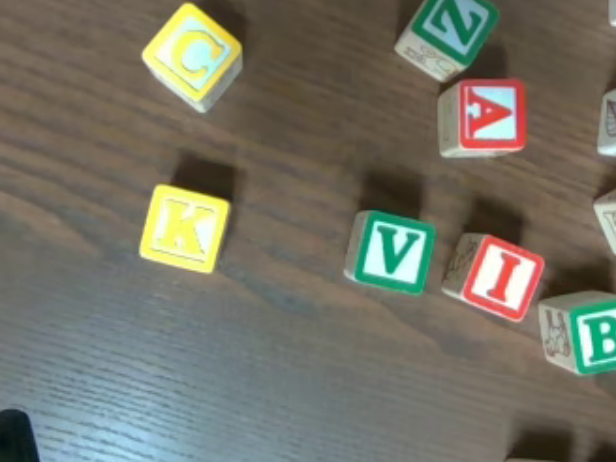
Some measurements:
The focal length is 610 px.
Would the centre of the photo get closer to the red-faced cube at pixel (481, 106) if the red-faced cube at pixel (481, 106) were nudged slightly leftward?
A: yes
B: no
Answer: A: yes
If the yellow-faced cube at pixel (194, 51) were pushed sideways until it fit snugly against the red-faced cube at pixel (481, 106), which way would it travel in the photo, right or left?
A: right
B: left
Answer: A: right
